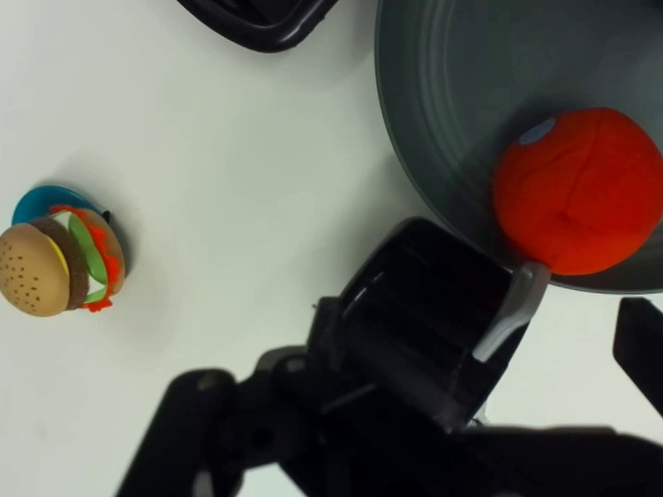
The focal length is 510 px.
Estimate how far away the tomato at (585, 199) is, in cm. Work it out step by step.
True size ≈ 7.0 cm
Edge pixels: (547, 130), (620, 262)
Size in the image = √((620 − 547)² + (262 − 130)²) = 151 px
Depth = focal length × true size ÷ size in the image = 510 × 7.0 ÷ 151 = 23.6 cm
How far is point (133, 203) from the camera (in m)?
0.377
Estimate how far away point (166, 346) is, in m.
0.408
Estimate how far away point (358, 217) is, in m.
0.337
